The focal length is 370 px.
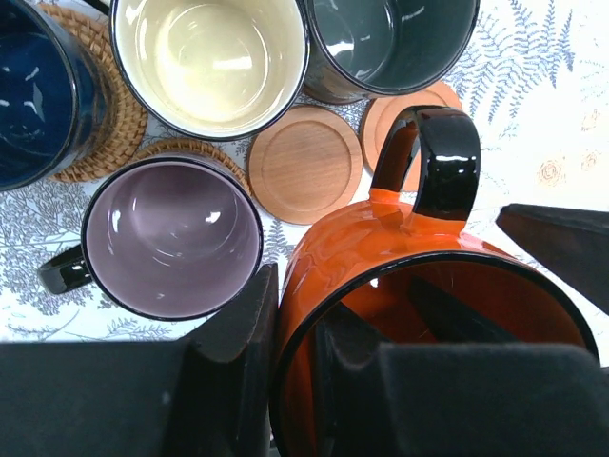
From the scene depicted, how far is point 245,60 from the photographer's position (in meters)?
0.249

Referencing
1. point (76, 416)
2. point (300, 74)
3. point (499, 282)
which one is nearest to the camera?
point (76, 416)

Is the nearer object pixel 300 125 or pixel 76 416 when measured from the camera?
pixel 76 416

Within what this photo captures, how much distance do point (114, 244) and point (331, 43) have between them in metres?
0.193

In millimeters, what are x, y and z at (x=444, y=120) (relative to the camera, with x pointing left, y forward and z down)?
(-37, 94, -28)

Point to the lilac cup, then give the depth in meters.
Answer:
(172,239), 0.272 meters

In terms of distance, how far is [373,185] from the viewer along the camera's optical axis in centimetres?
15.2

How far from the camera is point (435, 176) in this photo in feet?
0.295

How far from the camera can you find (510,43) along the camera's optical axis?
29.6cm

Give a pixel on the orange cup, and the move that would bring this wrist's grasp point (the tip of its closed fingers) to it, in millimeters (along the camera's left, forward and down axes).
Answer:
[381,258], offset (-22, -59, -12)

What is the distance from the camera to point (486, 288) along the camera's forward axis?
0.121 m

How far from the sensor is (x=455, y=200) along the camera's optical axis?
9.2cm

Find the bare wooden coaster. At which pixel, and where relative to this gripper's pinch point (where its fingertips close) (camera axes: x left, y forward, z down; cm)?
(304, 165), offset (-0.7, 13.4, -6.9)

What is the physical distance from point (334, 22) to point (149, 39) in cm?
12.1

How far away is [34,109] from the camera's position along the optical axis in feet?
0.753

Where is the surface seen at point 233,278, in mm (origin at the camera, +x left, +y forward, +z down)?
(37, 215, 27)

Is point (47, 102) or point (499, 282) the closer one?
point (499, 282)

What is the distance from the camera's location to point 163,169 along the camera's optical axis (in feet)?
0.831

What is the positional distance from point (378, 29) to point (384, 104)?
0.052 metres

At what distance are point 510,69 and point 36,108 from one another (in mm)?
349
